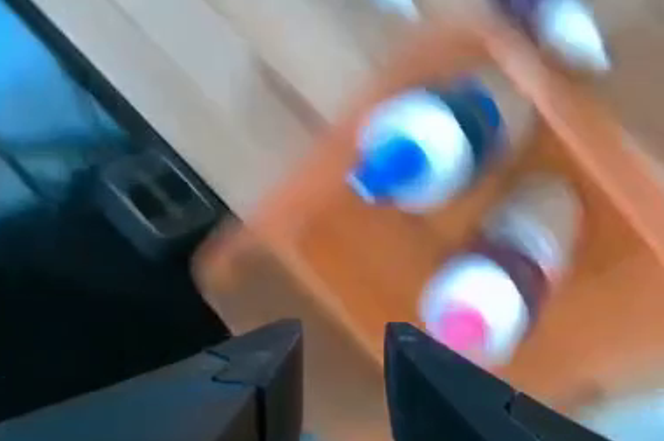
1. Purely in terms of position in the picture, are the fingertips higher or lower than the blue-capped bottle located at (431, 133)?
lower
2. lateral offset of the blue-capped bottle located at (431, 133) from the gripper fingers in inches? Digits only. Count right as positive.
+1
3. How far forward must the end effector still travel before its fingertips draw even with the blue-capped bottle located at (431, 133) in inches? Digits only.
3
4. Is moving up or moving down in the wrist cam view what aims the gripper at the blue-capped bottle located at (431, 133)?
up
